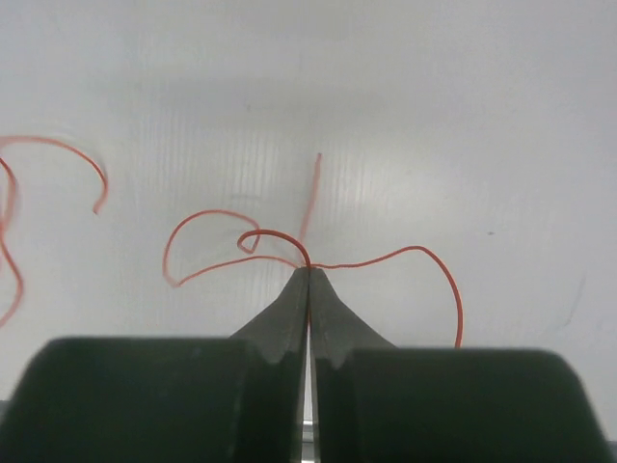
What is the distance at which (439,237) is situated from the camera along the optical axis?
0.301 metres

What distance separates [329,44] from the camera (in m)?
0.274

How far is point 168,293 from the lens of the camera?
30.5cm

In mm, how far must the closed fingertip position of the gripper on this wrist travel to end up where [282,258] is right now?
154

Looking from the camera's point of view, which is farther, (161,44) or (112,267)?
(112,267)

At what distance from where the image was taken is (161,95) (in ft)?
0.913

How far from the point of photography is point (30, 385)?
3.2 centimetres

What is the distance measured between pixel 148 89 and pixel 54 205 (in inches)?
4.64

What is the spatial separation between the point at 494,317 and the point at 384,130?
0.181m

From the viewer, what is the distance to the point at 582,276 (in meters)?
0.309

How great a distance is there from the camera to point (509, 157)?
11.46 inches

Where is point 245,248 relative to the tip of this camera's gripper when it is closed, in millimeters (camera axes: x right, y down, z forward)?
(-50, -8, 150)

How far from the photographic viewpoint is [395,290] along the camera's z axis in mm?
308

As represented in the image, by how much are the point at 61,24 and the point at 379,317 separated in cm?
32.6

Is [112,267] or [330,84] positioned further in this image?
[112,267]

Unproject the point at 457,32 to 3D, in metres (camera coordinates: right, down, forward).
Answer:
(0.109, -0.151, 0.274)

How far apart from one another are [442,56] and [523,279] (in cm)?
18.9

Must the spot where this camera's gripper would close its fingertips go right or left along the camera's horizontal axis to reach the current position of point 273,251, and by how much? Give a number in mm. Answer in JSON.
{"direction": "left", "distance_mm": 28}

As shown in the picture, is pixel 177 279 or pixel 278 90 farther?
pixel 177 279

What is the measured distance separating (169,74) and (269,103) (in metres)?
0.076

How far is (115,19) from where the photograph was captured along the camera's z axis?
26.8cm

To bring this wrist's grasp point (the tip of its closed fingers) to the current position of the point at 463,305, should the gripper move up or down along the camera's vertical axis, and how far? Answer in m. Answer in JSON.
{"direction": "down", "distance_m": 0.039}

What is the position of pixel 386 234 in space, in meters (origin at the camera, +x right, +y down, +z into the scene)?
(0.061, -0.001, 0.300)

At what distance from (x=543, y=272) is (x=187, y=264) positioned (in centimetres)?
29.1

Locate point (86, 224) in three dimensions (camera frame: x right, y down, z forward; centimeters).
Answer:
(-17.6, -1.0, 29.4)
